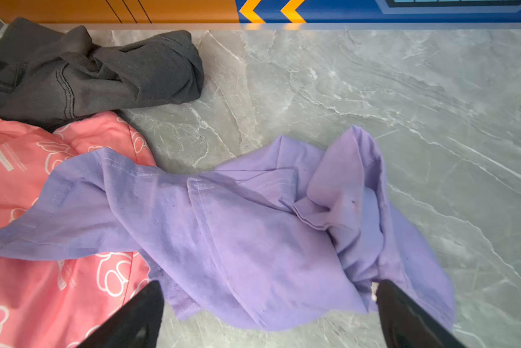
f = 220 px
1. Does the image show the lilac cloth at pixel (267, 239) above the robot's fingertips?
Yes.
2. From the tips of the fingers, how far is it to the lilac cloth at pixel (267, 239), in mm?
130 millimeters.
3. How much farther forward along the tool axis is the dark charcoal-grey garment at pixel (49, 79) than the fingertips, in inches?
10.5 inches.
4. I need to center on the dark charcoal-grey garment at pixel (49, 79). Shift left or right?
Left.
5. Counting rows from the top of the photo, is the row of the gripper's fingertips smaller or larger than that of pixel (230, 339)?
Smaller.
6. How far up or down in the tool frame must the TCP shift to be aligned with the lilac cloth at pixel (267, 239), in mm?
Down 76 millimeters.
